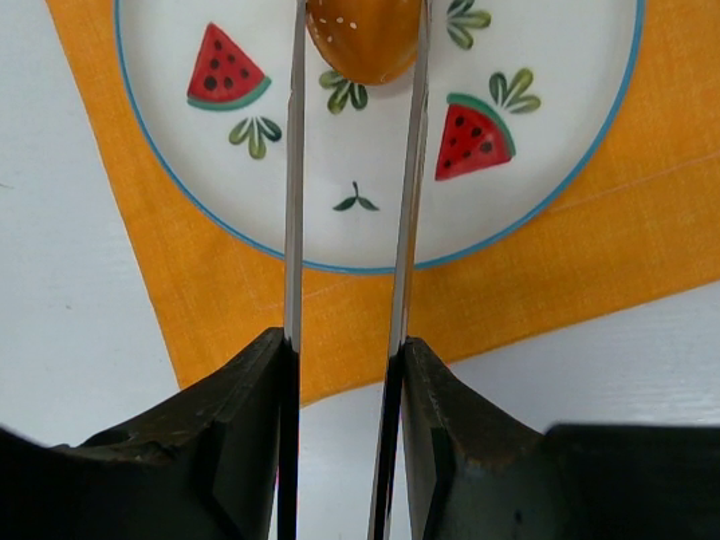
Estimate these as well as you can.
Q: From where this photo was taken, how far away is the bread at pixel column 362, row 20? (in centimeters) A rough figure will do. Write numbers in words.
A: Seventeen centimetres.
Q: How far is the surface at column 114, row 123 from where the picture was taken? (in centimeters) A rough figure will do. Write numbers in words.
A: Twenty-three centimetres.
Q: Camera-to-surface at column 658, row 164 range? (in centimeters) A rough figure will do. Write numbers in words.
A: Twenty-one centimetres.
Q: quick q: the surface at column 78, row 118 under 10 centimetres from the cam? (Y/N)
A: N.
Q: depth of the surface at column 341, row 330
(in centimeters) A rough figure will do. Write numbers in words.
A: Twenty-three centimetres.
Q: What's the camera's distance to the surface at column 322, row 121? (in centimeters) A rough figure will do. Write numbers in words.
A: Twenty-two centimetres.
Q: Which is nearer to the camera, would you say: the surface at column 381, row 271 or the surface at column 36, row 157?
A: The surface at column 381, row 271.
